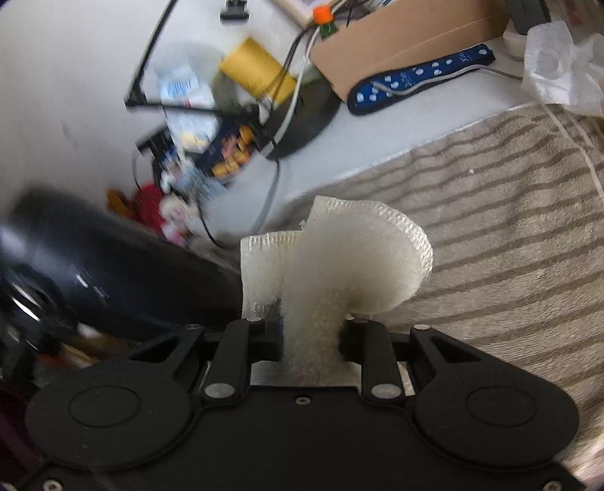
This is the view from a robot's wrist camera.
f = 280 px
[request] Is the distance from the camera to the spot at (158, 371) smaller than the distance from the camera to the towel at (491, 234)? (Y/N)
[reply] Y
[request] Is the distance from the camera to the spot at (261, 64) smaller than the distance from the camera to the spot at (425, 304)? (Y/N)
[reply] N
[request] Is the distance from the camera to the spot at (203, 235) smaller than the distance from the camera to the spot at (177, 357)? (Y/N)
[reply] N
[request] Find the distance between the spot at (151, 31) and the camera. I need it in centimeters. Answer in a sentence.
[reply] I'd say 39.4 cm.
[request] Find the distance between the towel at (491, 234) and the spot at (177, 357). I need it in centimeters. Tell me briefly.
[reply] Around 17.6 cm, point to point.
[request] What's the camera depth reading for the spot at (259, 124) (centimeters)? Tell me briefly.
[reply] Roughly 39.9 cm from the viewpoint.
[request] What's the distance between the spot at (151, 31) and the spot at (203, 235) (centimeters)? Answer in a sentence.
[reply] I'd say 46.0 cm.
